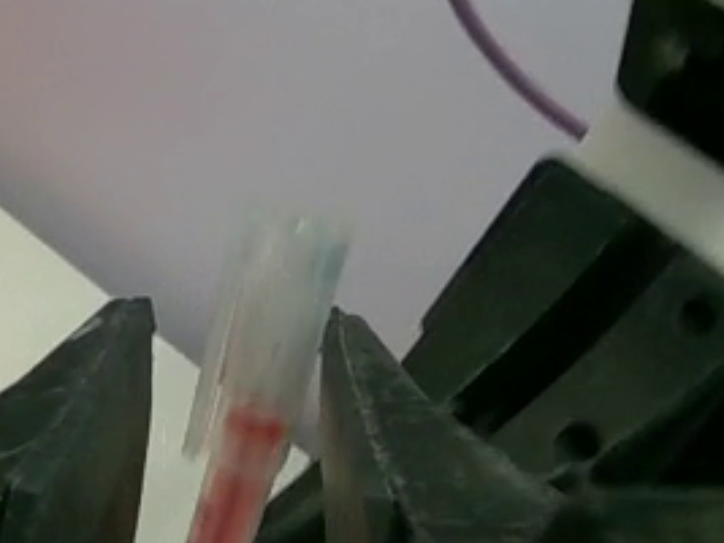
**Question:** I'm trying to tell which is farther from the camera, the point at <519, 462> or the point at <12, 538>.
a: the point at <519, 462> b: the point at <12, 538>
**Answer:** a

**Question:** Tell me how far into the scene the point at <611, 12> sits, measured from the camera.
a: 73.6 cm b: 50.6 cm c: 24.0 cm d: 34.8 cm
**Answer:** a

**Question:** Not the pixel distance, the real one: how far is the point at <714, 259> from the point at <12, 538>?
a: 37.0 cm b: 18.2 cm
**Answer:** b

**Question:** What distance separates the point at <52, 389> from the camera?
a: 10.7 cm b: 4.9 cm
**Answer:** a

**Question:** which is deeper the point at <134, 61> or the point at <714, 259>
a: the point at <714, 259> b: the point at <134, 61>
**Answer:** b

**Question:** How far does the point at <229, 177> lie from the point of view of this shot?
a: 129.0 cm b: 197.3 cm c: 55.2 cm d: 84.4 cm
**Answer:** d

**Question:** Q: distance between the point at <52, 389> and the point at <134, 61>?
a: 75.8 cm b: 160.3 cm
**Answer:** a

